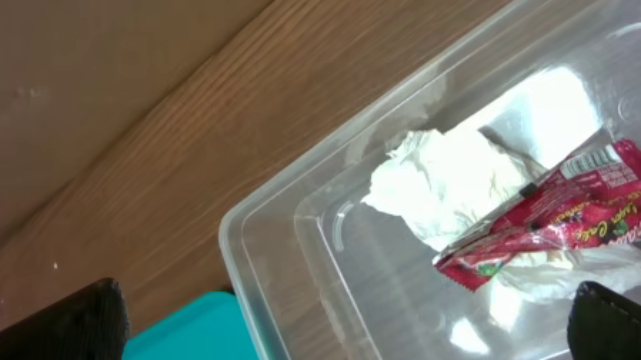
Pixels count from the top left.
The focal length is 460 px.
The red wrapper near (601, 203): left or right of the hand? Right
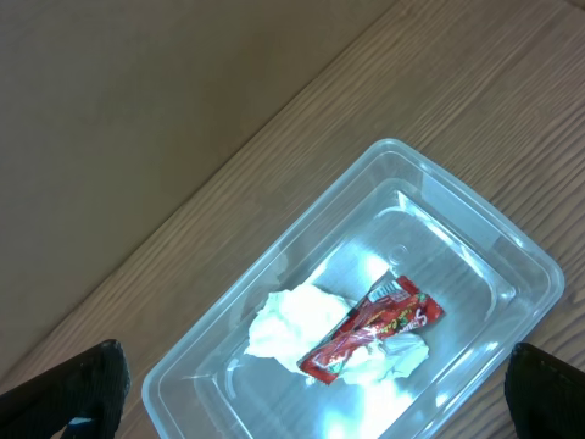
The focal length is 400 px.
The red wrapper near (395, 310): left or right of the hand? Right
